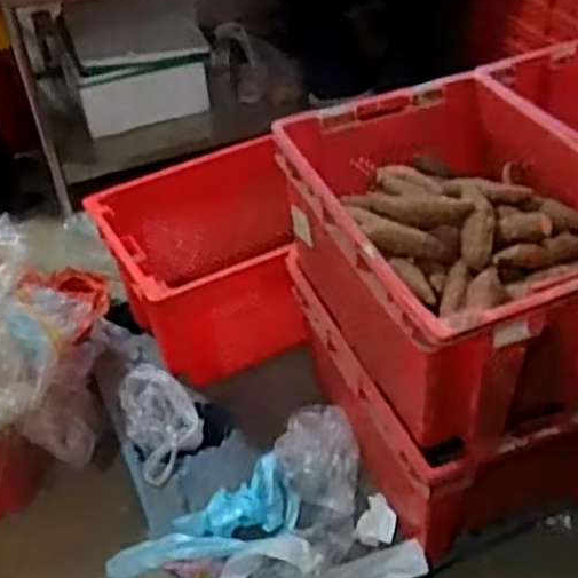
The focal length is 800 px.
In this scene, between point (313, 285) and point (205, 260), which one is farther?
point (205, 260)

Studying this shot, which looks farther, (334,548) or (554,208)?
(334,548)

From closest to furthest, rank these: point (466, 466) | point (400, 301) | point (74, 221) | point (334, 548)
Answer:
1. point (400, 301)
2. point (466, 466)
3. point (334, 548)
4. point (74, 221)

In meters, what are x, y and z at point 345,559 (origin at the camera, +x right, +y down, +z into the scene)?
(0.101, 0.485, 1.421)

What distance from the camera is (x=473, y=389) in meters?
1.123

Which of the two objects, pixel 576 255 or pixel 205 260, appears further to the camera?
pixel 205 260

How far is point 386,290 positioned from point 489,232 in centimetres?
23.8

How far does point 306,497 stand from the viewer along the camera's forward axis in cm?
147.3

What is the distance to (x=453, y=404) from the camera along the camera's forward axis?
1.145 meters

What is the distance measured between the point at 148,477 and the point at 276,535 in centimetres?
30.8

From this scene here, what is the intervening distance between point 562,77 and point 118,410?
3.707 ft

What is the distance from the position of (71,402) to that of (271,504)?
0.486 metres

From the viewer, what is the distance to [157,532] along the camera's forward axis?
1539 millimetres

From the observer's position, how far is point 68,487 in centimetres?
180.6

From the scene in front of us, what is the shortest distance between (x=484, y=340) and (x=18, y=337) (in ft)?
3.035

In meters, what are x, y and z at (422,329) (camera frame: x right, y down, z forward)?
(0.172, 0.052, 1.031)

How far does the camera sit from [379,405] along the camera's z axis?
1.321 m

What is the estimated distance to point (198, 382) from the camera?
69.65 inches

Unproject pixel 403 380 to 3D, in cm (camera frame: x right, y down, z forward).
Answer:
(17.7, 14.2, 124.1)

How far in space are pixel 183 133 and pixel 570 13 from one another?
120.2 cm

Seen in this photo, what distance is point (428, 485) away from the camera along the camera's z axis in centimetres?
119.9

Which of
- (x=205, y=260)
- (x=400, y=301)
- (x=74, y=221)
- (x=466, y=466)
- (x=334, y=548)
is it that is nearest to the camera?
(x=400, y=301)

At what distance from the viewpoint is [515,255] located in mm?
1279
